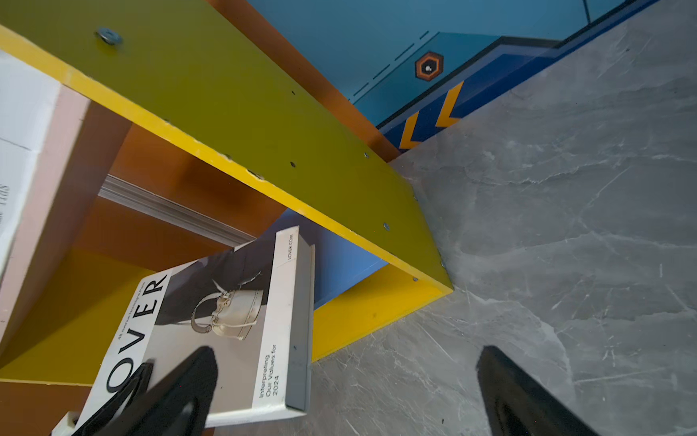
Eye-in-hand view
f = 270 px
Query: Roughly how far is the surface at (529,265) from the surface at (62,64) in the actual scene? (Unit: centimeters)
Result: 41.7
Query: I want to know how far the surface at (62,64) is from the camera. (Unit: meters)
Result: 0.127
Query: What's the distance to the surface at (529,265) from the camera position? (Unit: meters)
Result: 0.317
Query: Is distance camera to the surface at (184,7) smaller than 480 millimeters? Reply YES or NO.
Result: YES
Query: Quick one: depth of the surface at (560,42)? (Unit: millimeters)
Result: 378
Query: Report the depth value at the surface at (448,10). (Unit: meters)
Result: 0.354
